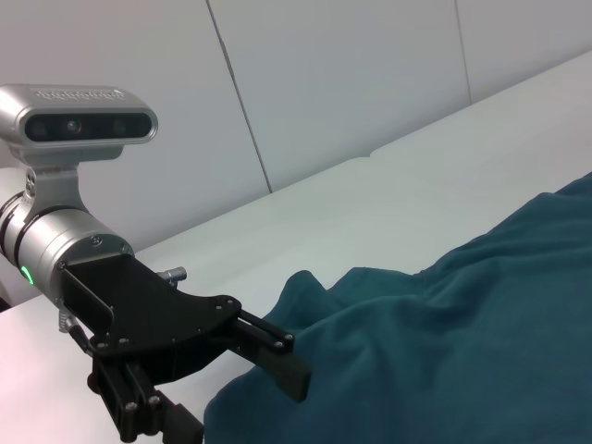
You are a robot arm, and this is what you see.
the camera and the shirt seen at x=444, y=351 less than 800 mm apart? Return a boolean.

true

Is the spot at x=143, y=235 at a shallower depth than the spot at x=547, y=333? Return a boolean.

false

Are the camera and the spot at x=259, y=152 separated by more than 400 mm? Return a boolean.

true

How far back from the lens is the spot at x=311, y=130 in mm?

878 mm

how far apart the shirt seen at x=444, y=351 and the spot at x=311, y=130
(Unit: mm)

535 mm

